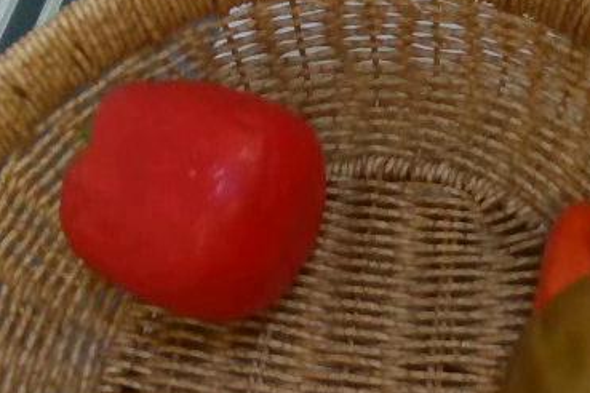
if the fingers only open to 0.1 metres, is the red pepper too wide for them?
(A) Yes
(B) No
Answer:
B
To place the red pepper at the horizontal centre of the image, should we move it left or right?
(A) left
(B) right
Answer:
B
